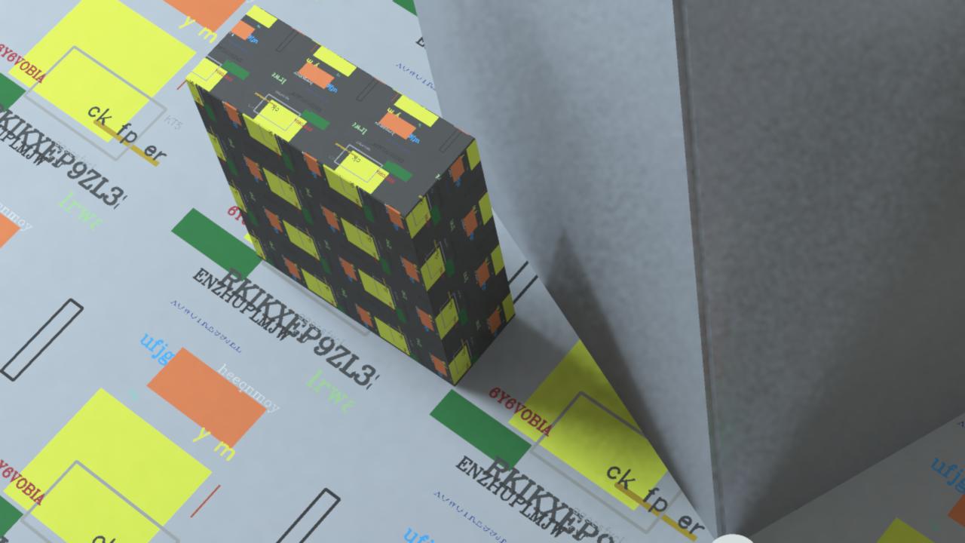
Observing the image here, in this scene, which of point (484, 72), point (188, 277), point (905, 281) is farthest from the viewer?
point (188, 277)

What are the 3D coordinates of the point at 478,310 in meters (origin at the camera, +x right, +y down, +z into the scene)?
(-0.003, 0.025, 1.500)

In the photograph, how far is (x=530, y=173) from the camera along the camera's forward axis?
1.416m

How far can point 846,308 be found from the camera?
126.8cm

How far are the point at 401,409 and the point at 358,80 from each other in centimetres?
24.5

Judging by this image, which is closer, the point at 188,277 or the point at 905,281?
the point at 905,281

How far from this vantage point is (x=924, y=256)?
1.268m

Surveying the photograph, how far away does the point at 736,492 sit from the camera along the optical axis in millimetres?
1392

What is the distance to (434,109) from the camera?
1644 mm

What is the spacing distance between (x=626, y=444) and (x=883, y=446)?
162 millimetres

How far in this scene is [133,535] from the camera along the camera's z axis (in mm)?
1511

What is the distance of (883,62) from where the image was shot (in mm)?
1079

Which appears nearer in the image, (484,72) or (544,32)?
(544,32)

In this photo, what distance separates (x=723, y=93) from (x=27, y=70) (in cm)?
80.7

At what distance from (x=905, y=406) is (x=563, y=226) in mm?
236

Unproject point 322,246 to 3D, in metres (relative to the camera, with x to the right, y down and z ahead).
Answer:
(-0.102, -0.016, 1.489)

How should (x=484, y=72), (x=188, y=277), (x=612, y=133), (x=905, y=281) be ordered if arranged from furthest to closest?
(x=188, y=277) > (x=484, y=72) > (x=905, y=281) > (x=612, y=133)

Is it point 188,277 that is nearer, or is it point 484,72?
point 484,72

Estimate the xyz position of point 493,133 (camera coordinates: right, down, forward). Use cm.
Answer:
(0.7, -8.6, 146.0)

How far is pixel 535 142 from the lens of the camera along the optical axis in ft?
4.445

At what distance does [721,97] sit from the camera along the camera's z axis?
1.029 m

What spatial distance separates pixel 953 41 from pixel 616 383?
0.462m

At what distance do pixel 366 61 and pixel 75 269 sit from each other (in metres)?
0.253
